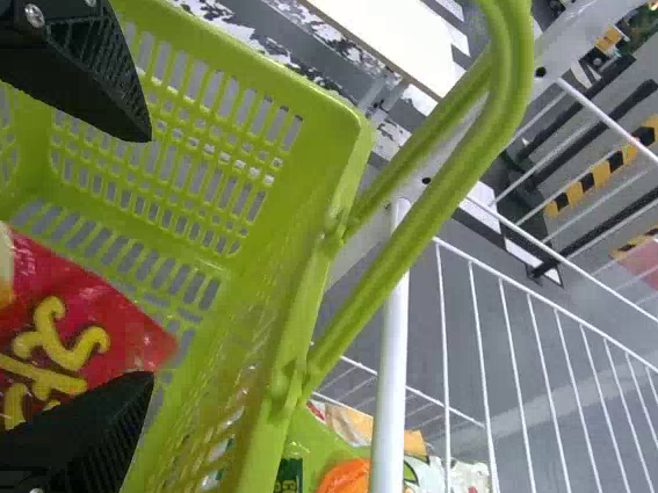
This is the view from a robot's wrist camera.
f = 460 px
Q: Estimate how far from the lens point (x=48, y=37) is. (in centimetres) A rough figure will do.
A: 11cm
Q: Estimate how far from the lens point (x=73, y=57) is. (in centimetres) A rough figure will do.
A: 12cm
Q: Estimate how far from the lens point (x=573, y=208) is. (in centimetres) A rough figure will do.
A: 283cm
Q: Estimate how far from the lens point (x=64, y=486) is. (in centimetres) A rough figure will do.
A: 10cm
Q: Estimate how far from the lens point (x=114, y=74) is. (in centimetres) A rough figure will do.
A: 13cm
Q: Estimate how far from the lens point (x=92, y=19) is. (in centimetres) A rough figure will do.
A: 12cm
